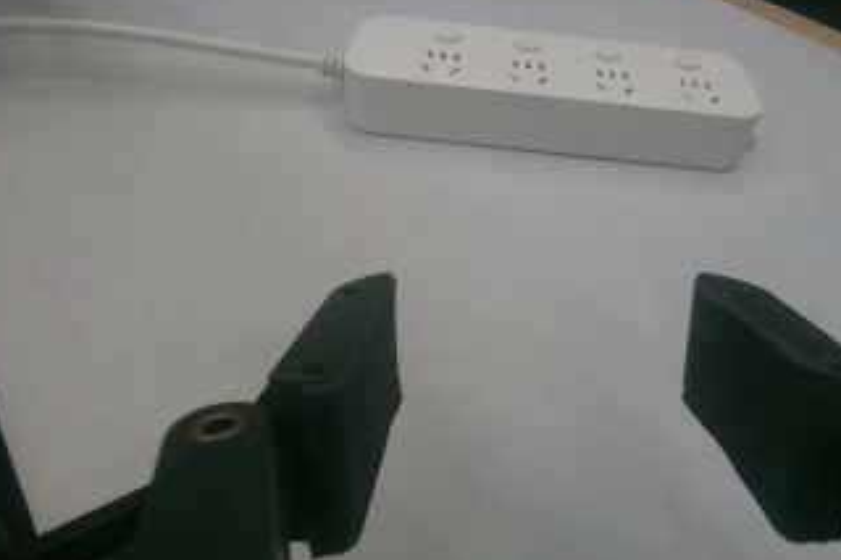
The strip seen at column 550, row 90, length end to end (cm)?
19.4 centimeters.
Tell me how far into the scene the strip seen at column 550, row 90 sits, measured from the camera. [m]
0.264 meters.
